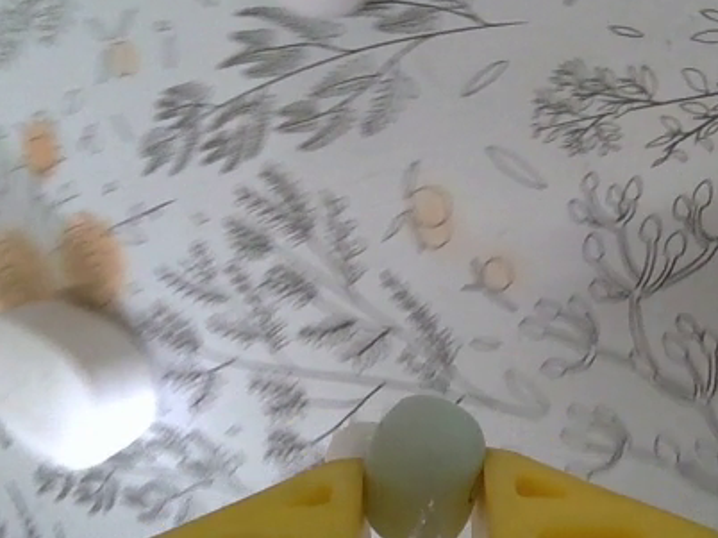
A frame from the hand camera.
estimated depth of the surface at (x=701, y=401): 12.7 cm
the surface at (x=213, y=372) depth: 20.0 cm
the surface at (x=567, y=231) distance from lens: 13.4 cm
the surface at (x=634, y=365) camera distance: 13.3 cm
